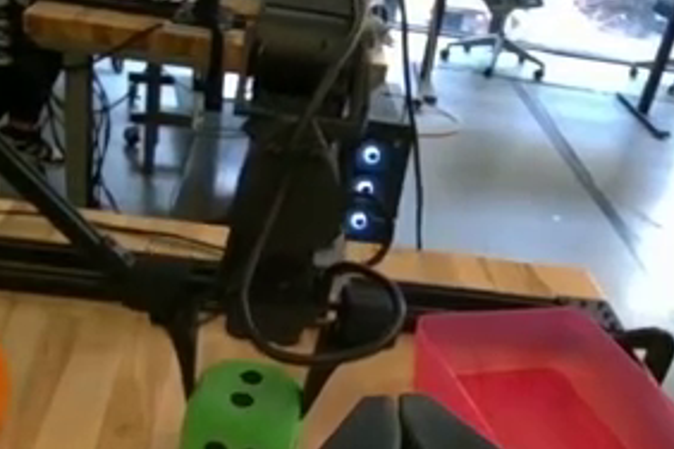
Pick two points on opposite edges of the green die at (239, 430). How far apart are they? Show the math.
Real size ~ 8.1 cm
Endpoints: (184, 418), (294, 442)
Size in the image = sqrt((294 - 184)**2 + (442 - 418)**2) = 113 px
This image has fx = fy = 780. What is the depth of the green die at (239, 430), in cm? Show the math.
Depth = focal length * real size / size in the image = 780 * 8.1 / 113 = 55.9 cm
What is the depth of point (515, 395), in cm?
75.0
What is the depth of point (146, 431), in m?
0.63
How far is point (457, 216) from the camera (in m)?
3.09
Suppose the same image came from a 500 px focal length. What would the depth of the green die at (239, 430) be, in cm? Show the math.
Depth = focal length * real size / size in the image = 500 * 8.1 / 113 = 35.8 cm
